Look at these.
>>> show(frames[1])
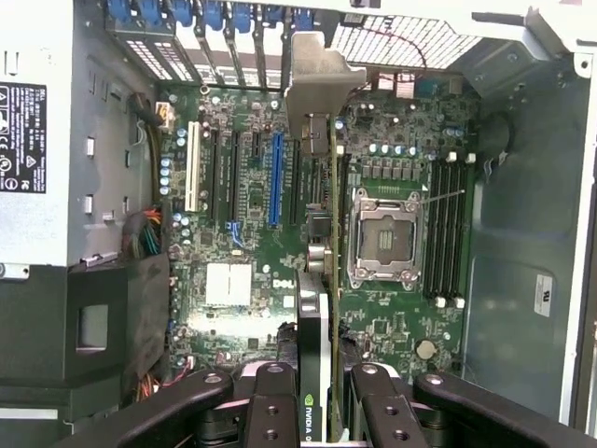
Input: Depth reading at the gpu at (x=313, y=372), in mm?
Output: 133
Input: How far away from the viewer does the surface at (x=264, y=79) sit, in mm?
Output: 337
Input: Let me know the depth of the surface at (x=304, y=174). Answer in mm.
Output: 371
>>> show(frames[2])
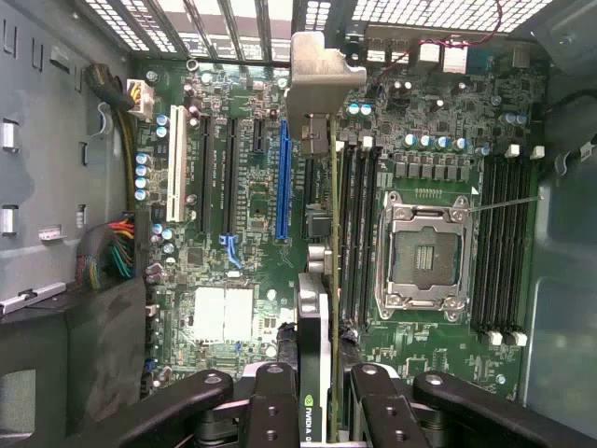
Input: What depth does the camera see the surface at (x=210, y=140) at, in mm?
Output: 281
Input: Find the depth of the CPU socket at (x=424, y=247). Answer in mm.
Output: 294
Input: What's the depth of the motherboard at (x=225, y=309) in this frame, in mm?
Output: 289
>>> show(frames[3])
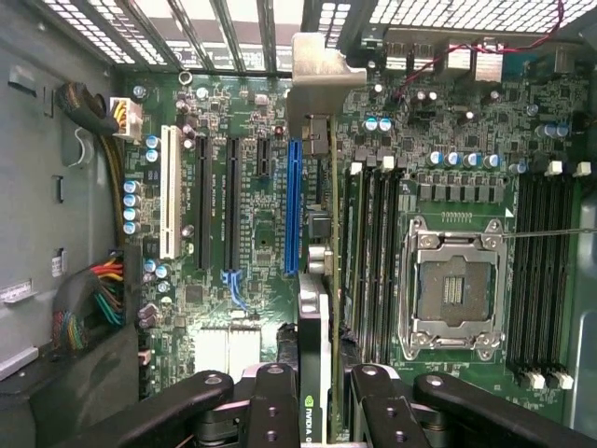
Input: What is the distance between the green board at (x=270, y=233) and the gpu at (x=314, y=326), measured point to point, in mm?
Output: 127
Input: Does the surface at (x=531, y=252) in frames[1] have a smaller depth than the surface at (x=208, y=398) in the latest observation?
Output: nope
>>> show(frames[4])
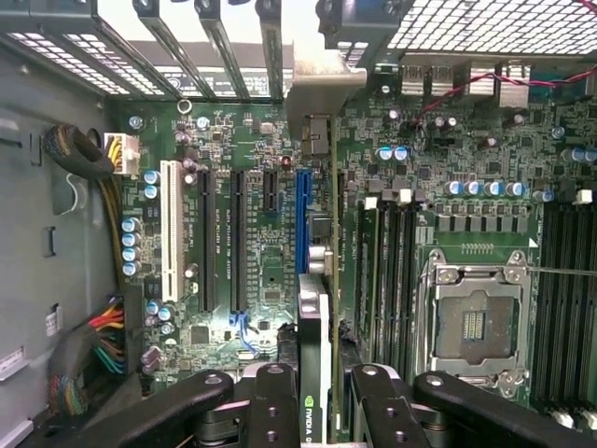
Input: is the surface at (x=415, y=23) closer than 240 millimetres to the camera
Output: yep
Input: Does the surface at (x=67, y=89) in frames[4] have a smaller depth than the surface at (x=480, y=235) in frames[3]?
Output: yep
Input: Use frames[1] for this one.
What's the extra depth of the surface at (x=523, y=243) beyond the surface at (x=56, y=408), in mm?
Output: 67
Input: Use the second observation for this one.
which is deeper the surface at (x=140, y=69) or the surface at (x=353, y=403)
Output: surface at (x=140, y=69)
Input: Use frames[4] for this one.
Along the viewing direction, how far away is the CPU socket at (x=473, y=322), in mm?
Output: 244
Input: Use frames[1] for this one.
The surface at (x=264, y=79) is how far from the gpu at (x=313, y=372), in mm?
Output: 281
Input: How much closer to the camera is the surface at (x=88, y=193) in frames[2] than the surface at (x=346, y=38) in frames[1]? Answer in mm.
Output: 54
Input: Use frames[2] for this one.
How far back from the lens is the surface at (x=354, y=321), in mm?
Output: 295
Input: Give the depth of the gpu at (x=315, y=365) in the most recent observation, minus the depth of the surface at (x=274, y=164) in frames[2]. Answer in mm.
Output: -157
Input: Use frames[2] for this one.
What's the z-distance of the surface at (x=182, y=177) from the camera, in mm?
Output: 279
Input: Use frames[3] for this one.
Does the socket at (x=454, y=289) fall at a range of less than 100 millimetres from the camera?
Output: nope
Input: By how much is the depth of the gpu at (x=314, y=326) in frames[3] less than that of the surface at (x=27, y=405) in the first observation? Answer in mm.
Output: 97
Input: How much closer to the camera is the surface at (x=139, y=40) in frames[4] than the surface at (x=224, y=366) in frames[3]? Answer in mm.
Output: 111
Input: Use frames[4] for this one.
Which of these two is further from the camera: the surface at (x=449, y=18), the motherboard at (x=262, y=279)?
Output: motherboard at (x=262, y=279)
